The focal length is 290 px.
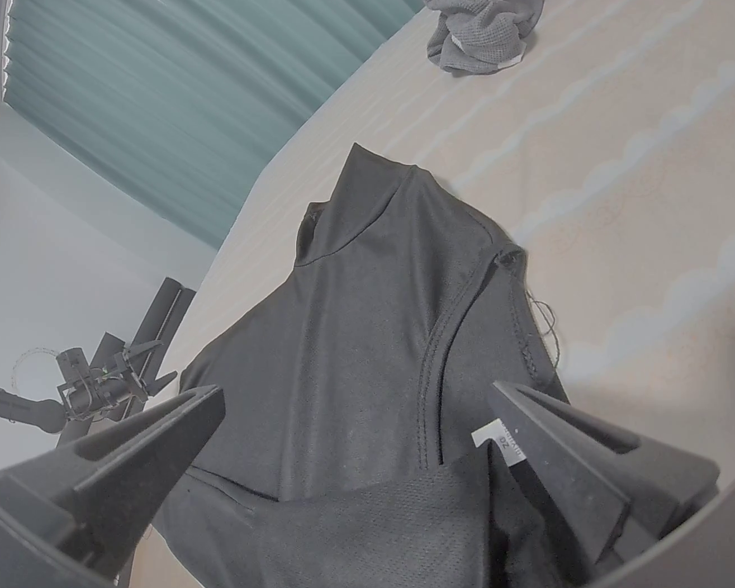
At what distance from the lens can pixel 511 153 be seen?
0.178m

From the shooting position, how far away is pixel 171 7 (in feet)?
2.804

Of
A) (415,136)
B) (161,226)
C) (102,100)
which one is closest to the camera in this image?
(415,136)

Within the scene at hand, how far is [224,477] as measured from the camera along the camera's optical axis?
24.8 cm

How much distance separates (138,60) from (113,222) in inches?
52.07

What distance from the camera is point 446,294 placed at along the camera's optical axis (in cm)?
16.7

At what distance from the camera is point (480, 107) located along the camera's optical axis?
8.89 inches

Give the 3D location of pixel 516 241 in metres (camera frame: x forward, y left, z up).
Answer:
(0.152, -0.084, 0.027)

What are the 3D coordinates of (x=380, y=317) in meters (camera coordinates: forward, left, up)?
(0.199, -0.009, -0.016)

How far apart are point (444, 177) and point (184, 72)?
1910 millimetres

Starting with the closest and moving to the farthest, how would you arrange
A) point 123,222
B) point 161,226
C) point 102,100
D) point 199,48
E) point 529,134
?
point 529,134, point 199,48, point 102,100, point 123,222, point 161,226

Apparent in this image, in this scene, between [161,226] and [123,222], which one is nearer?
[123,222]

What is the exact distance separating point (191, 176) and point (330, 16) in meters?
1.535

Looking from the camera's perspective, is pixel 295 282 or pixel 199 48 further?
pixel 199 48

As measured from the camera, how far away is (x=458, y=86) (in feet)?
0.896

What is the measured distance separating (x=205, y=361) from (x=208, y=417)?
43.0 centimetres

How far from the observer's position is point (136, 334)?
1.798 m

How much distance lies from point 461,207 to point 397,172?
9.3 centimetres

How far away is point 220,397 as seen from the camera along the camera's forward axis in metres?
0.092

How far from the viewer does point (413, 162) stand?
10.58 inches

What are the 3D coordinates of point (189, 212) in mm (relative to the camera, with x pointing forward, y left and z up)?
(2162, 1544, 668)

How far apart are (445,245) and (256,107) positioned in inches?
69.52

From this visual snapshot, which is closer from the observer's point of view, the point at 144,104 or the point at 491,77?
the point at 491,77
